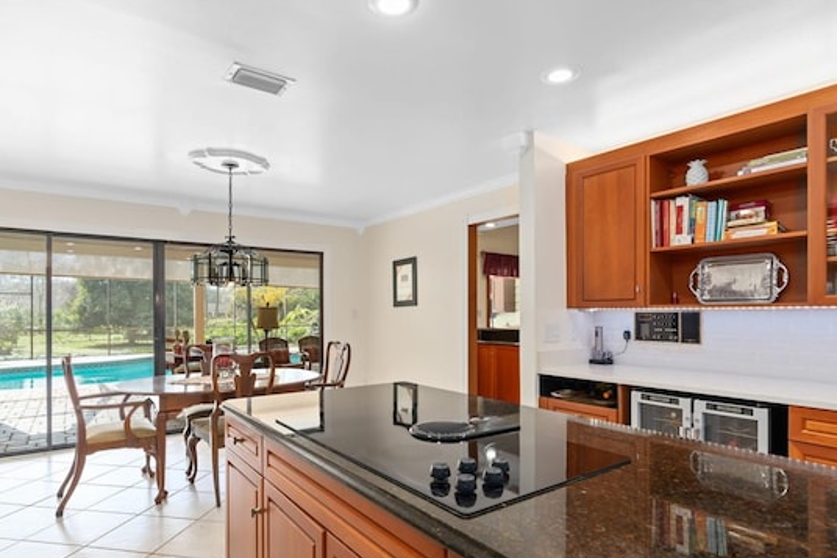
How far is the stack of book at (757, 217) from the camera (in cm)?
272.9
